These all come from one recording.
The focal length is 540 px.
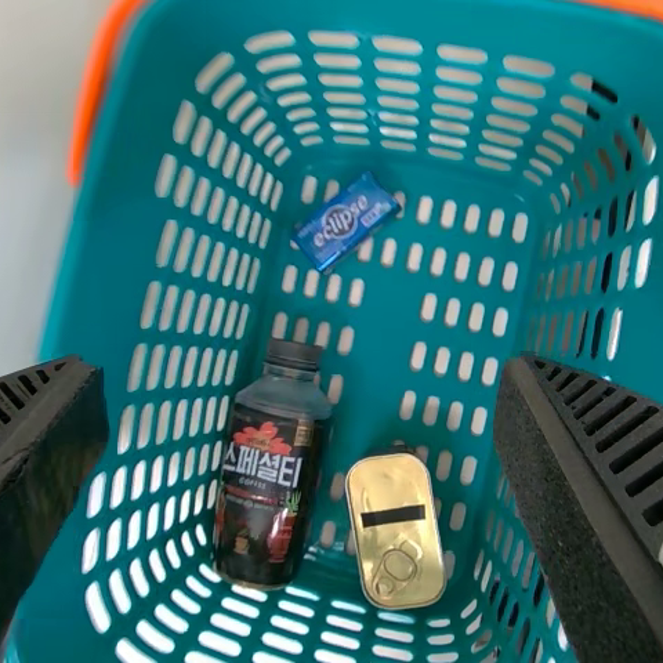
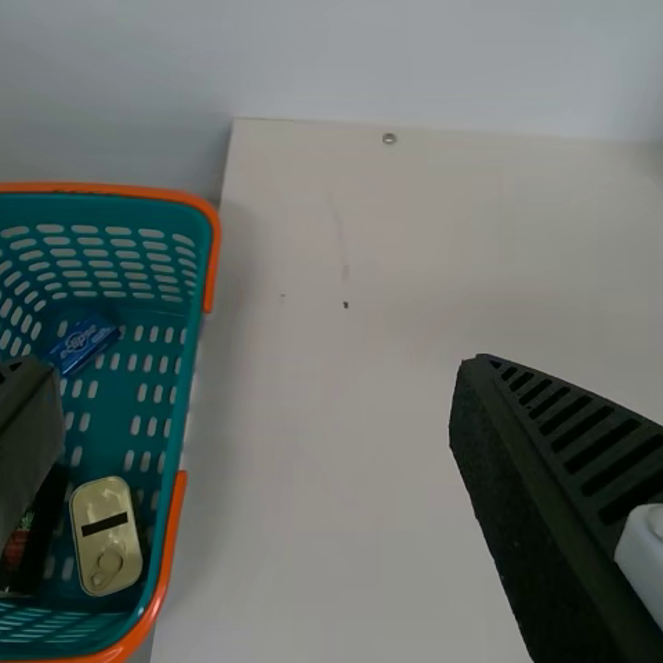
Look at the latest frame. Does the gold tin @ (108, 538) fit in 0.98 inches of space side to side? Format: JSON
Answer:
{"result": false}
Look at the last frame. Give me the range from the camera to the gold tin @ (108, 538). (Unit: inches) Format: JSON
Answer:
{"result_in": 19.2}
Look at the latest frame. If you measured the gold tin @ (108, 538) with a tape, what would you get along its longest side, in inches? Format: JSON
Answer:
{"result_in": 3.9}
